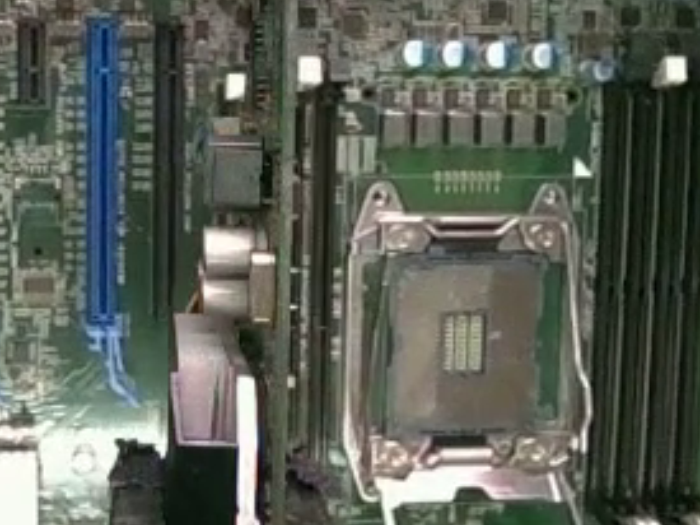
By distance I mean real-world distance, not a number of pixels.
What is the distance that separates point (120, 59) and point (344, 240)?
0.295 ft

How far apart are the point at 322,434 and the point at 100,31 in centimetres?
14.4

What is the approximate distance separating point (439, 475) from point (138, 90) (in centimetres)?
15.3

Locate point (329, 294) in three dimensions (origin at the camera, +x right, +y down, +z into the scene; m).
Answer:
(-0.007, 0.010, 0.319)

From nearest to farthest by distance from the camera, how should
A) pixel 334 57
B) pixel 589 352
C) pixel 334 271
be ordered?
pixel 334 57
pixel 334 271
pixel 589 352

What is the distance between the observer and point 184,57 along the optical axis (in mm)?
295

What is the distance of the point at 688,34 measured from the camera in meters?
0.340

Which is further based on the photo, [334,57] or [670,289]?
[670,289]

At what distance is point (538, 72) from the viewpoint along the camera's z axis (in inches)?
12.95

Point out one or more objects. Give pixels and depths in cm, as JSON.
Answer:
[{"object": "processor socket", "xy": [456, 345], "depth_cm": 33.6}, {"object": "motherboard", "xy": [19, 189], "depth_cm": 29.2}, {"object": "gpu", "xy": [215, 521], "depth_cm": 12.7}]

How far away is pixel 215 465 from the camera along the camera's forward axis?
4.95 inches

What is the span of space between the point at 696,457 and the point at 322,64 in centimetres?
18.3

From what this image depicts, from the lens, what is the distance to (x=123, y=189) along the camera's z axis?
0.300m

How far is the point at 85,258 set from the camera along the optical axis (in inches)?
11.82

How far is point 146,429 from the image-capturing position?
0.314 m

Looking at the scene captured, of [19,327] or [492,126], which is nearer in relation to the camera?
[19,327]

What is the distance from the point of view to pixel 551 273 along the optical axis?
0.341 metres

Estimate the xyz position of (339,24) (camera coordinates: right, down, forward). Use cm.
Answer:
(-0.3, -7.4, 31.0)
